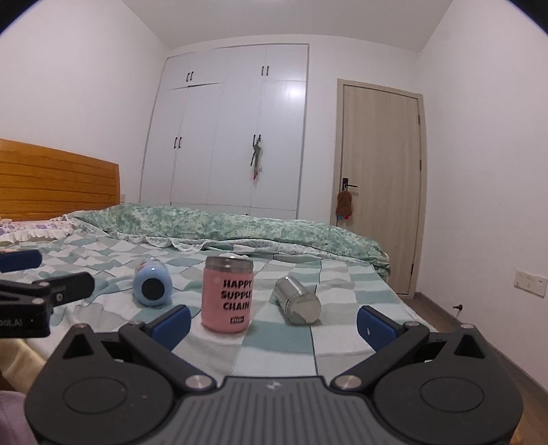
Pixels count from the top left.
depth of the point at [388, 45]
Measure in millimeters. It's roughly 1953 millimeters from the lens.
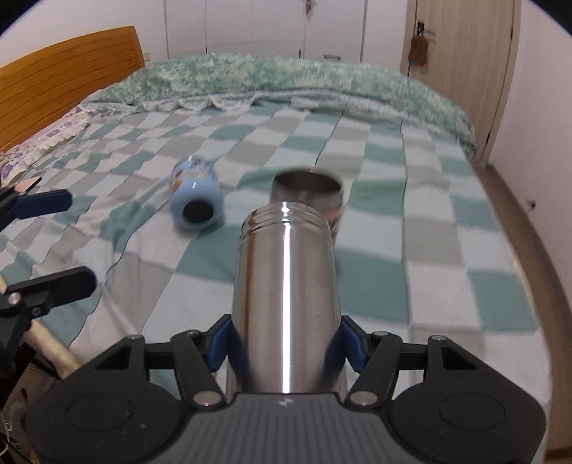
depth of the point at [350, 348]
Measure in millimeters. It's roughly 108 millimeters from the lens.
